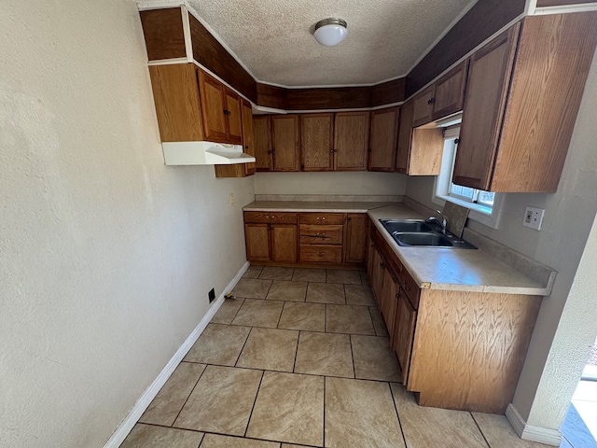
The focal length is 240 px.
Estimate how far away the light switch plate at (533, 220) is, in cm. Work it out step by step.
Edge pixels: (535, 207), (531, 228)
True span ≈ 11.8 cm
Apparent span = √((535 − 531)² + (228 − 207)²) = 21 px
Distance from the camera = focal length × true span ÷ apparent span = 240 × 11.8 ÷ 21 = 134.9 cm
